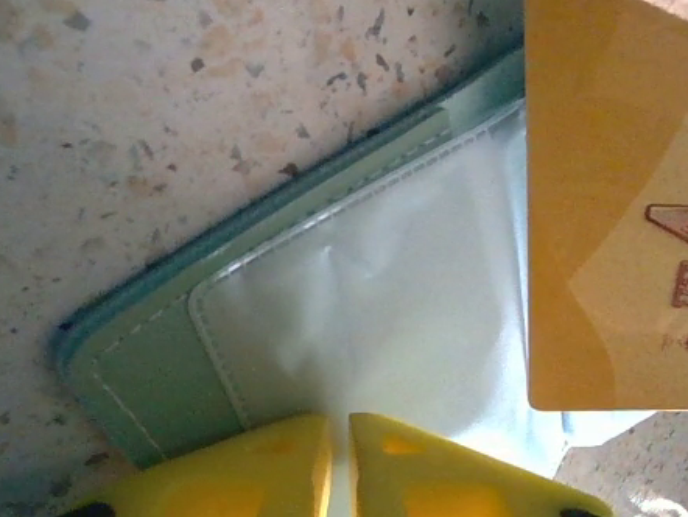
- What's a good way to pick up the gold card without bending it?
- Grip it lightly by its opposite edges and lift it flat.
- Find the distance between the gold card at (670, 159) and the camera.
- Approximately 0.078 m
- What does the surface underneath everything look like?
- Pale with scattered brown and grey flecks
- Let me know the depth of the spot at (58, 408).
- Approximately 0.070 m
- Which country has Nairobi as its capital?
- Nairobi is the capital of Kenya.
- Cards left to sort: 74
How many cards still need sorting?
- There are 74 cards left to sort.
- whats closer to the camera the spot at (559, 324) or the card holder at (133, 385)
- The card holder at (133, 385)
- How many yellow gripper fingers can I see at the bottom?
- There are two yellow gripper fingers.
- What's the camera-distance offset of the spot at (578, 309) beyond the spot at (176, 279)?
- Approximately 0.026 m
